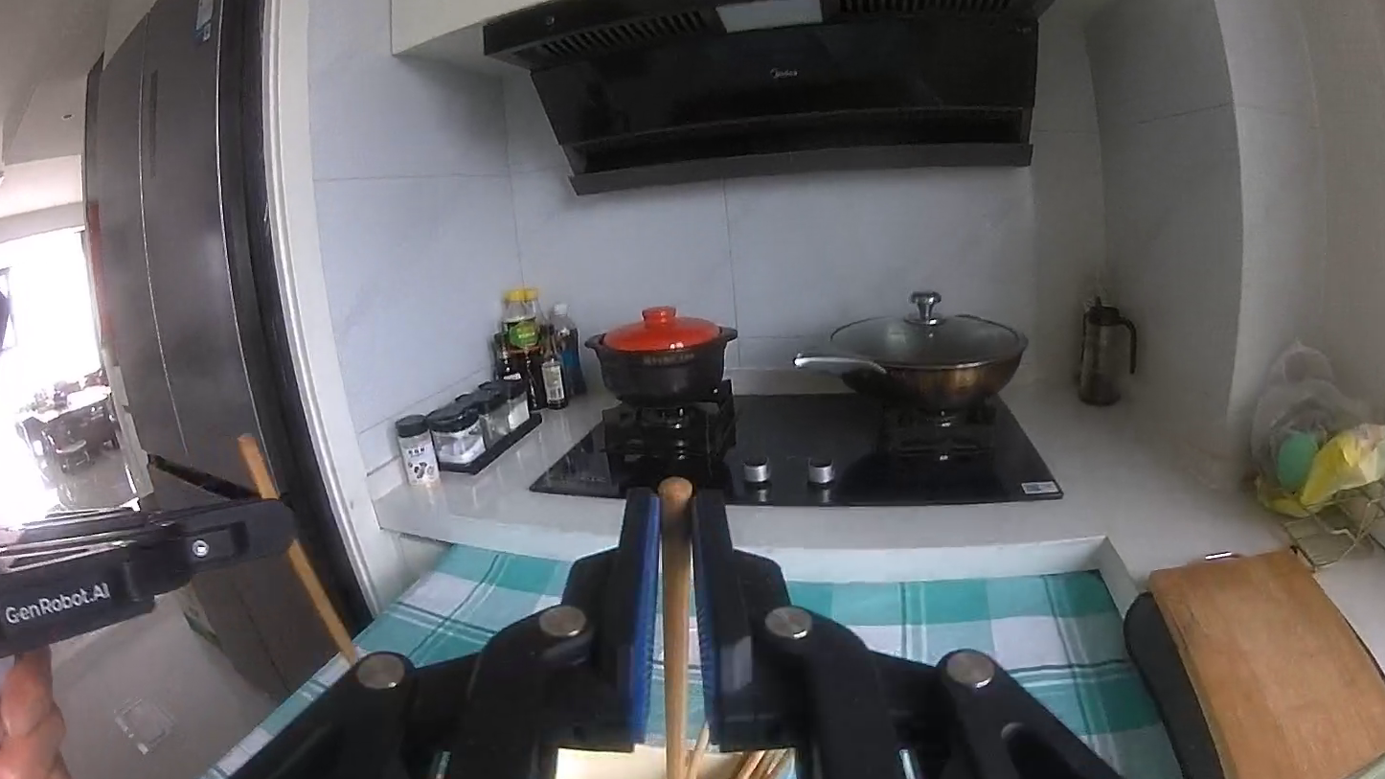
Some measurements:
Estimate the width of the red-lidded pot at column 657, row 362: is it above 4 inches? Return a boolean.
true
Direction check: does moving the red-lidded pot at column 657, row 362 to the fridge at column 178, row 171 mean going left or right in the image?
left
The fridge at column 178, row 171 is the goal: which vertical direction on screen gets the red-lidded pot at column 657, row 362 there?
up
